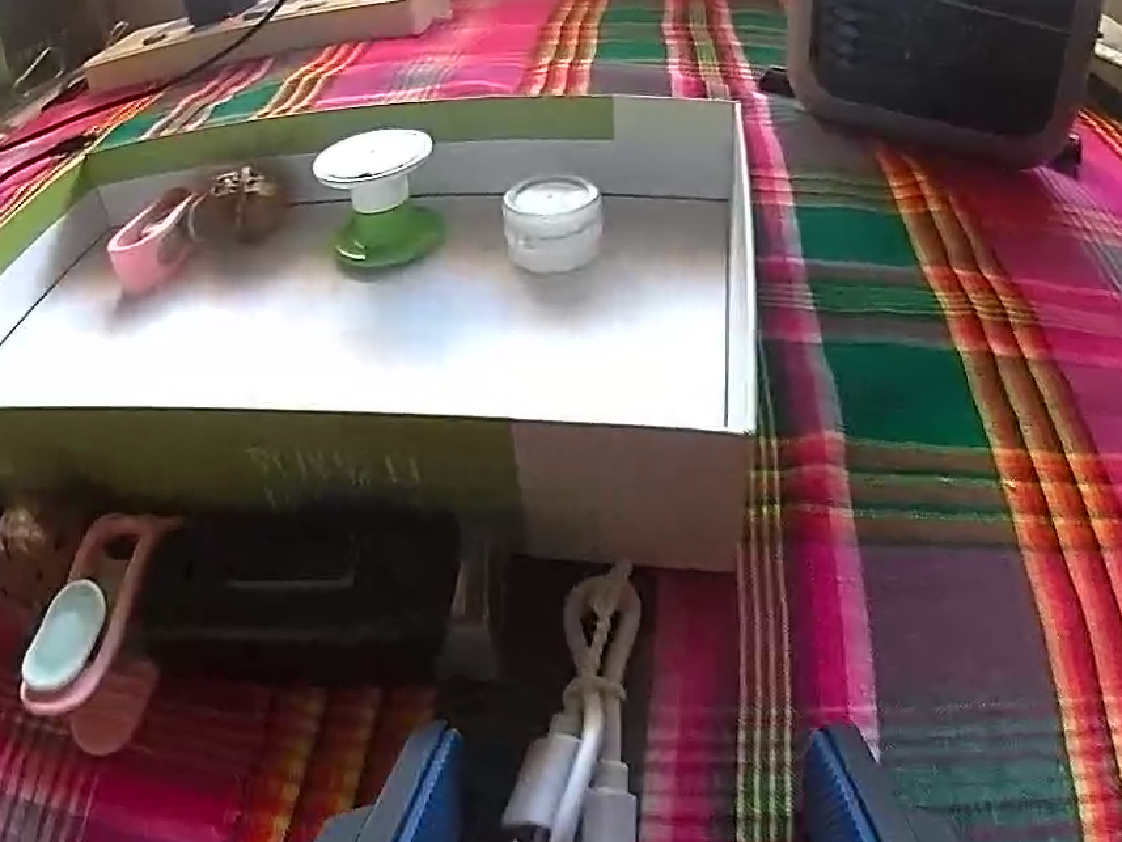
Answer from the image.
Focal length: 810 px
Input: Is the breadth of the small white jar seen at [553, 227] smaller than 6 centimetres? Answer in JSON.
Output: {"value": true}
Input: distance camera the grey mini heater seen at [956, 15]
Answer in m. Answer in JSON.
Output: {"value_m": 0.223}
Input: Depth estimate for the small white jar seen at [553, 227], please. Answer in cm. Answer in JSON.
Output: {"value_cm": 20.0}
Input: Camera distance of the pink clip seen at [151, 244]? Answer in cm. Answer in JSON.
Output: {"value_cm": 20.7}
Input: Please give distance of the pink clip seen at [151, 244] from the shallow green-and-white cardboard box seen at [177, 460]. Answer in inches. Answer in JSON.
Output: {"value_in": 4.9}
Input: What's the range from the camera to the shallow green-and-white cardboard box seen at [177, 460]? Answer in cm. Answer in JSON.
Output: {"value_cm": 13.4}
